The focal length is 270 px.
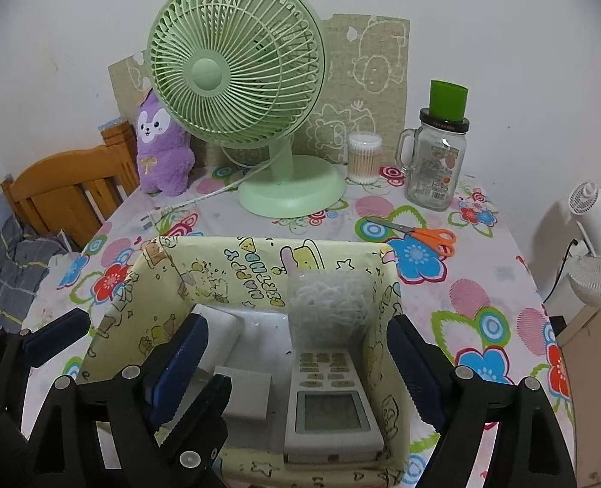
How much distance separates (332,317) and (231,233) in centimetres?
22.4

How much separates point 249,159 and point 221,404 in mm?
487

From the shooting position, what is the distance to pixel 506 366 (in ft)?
0.594

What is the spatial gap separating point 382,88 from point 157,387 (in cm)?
47.9

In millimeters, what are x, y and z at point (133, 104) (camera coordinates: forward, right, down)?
(430, -359, -305)

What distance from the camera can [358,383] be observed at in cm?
14.2

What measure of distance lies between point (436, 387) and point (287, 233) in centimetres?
29.1

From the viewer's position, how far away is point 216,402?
0.291ft

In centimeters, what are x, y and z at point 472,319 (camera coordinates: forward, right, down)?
(22.7, 18.1, 7.8)

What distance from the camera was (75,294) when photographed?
283mm

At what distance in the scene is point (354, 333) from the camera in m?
0.183

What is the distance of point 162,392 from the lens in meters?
0.064

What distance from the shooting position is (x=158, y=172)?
0.414 meters

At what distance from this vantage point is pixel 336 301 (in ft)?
0.575

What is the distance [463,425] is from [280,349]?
19.1 centimetres

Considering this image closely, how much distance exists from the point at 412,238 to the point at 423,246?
0.019m

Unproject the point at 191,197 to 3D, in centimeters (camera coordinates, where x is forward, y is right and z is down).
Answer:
(43.6, -19.3, -8.3)

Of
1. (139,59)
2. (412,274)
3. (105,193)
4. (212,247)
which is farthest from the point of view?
(105,193)

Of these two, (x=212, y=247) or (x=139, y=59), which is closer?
(x=212, y=247)

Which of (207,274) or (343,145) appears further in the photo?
(343,145)

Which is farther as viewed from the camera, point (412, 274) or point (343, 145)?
point (343, 145)

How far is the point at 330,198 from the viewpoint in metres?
0.381

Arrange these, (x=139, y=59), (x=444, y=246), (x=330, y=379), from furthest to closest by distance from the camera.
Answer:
(x=139, y=59), (x=444, y=246), (x=330, y=379)
